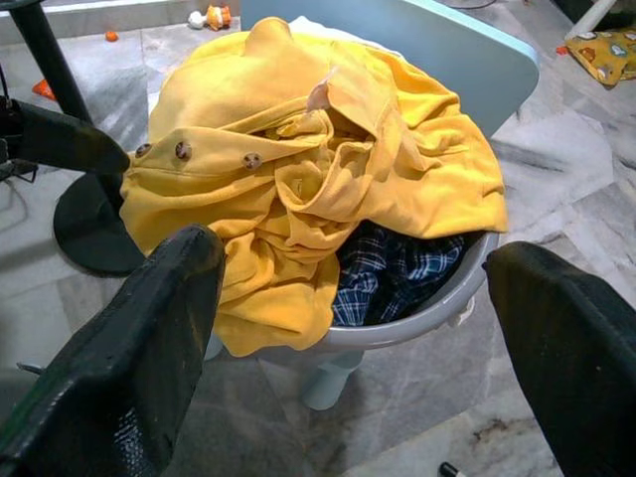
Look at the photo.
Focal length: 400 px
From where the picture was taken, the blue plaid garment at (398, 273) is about 0.363m away.
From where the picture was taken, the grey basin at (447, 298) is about 0.352m away.
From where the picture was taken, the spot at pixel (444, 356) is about 0.953m away.
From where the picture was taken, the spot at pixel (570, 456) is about 0.073m away.
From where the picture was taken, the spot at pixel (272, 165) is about 0.277m away.
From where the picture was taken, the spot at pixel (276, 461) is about 0.790m away.
